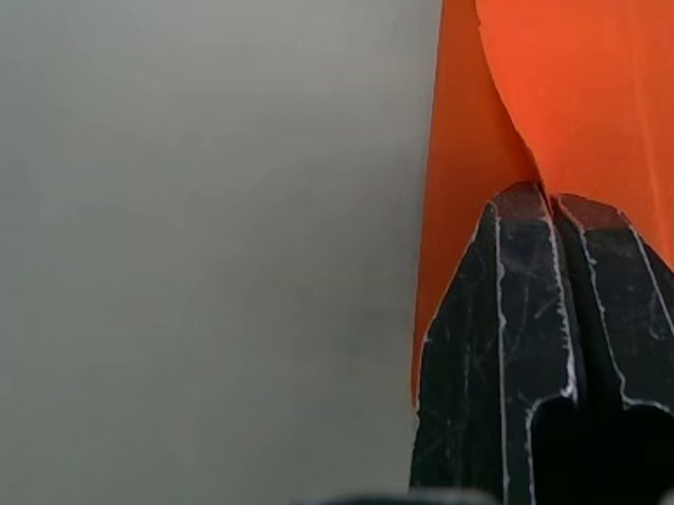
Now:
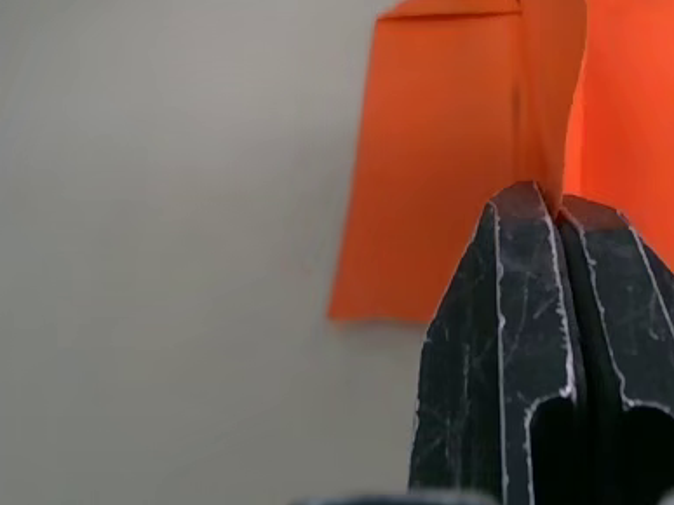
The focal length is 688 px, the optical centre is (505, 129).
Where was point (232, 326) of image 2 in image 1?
[112, 388]
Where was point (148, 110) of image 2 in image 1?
[31, 47]
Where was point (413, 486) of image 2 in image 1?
on the gripper
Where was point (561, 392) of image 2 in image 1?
on the gripper
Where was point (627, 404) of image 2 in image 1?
on the gripper
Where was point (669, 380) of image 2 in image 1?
on the gripper
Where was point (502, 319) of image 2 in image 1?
on the gripper
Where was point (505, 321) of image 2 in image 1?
on the gripper
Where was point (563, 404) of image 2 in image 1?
on the gripper
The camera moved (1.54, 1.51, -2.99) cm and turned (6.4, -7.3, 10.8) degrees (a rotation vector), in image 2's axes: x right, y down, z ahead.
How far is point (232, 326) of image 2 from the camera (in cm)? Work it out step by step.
Match in image 1: (112, 388)
Lens distortion: small
Corrected for the turn = (112, 388) rotated by (-6.4, 7.3, -10.8) degrees = (264, 523)
Parallax in y = 523 - 326 = 197 px
Pixels from centre = 523 - 129 = 394 px
Depth = (focal length × move down - pixels from centre × move ahead) / parallax = (688 × 1.51 - 394 × (-2.99)) / 197 = (1038.88 - (-1178.06)) / 197 = 2216.94 / 197 = 11.3 cm
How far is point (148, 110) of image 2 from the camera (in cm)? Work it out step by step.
Match in image 1: (31, 47)
Lens distortion: too large to triangulate
Estimated depth ≈ 13.6 cm
